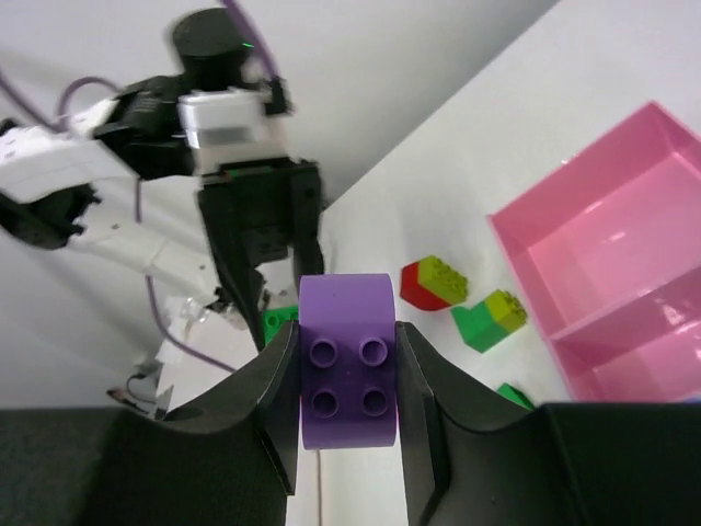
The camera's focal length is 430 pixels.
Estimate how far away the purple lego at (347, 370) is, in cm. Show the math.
Real size ≈ 5.7 cm
Endpoints: (346, 276), (349, 448)
Size in pixels = √((349 - 346)² + (448 - 276)²) = 172 px
Depth = focal length × real size / size in pixels = 430 × 5.7 / 172 = 14.2 cm
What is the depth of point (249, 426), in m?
0.068
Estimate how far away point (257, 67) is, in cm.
29.4
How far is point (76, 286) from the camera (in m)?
1.190
